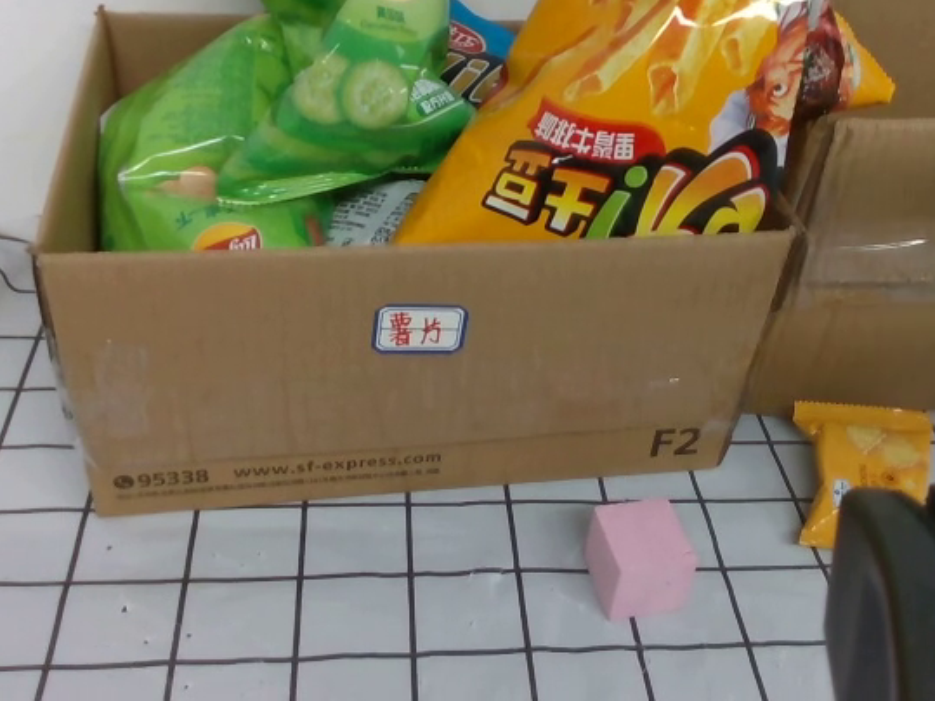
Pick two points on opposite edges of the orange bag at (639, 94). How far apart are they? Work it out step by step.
Real size ≈ 13.5 cm
Edge pixels: (524, 27), (777, 175)
Apparent size = √((777 - 524)² + (175 - 27)²) = 293 px
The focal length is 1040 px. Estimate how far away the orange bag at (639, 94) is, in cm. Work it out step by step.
Distance = focal length × real size / apparent size = 1040 × 13.5 / 293 = 47.9 cm
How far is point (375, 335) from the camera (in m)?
0.454
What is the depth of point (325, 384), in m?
0.466
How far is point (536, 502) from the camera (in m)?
0.549
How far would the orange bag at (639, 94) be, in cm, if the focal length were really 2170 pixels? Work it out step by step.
Distance = focal length × real size / apparent size = 2170 × 13.5 / 293 = 100.0 cm
